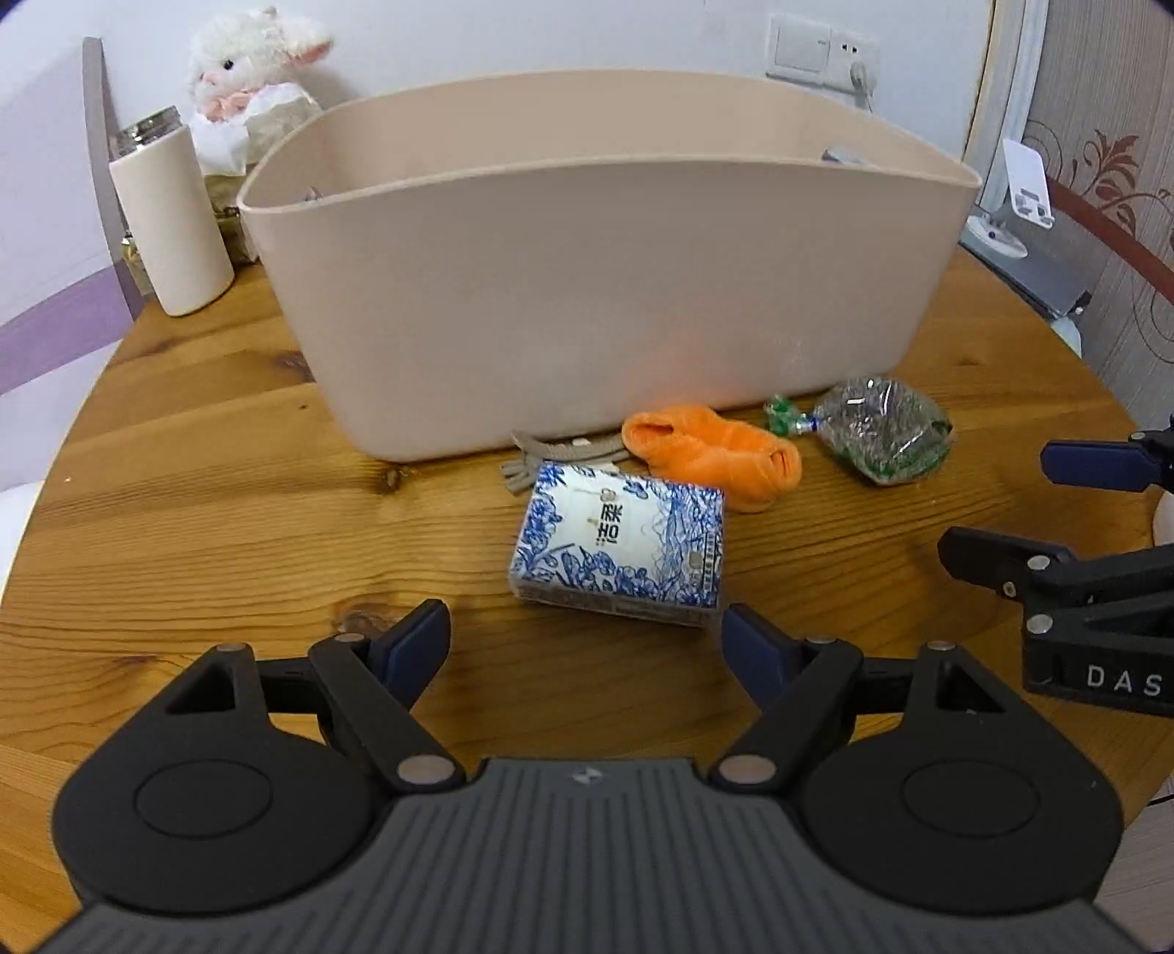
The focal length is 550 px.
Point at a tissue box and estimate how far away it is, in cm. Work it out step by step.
Position in the image: (625, 544)
Opposite edges: (522, 528), (721, 560)
Span in the image = √((721 − 522)² + (560 − 528)²) = 202 px
Actual span ≈ 6.3 cm
Distance = focal length × actual span ÷ span in the image = 550 × 6.3 ÷ 202 = 17.2 cm
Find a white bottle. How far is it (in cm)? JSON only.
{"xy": [173, 227], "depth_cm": 26.4}
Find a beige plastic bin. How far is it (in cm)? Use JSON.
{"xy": [540, 253], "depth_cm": 14.4}
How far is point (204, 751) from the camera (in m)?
0.052
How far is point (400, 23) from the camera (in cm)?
40.2
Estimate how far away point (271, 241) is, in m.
0.125
